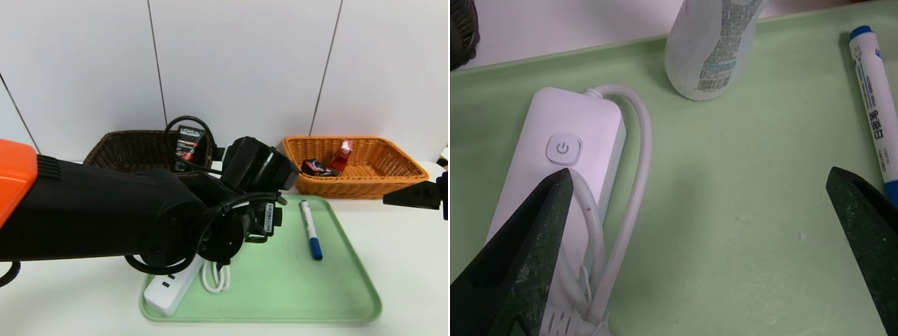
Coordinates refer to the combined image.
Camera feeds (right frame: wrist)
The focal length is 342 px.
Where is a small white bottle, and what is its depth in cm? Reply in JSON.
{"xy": [712, 48], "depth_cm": 16.3}
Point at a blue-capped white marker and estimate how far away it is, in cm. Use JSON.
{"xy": [879, 116], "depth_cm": 21.3}
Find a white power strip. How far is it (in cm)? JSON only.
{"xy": [569, 121], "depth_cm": 17.8}
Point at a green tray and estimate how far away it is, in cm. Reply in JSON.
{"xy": [739, 275], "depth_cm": 20.1}
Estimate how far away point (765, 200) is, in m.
0.211
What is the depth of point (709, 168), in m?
0.212
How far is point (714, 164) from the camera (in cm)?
21.3
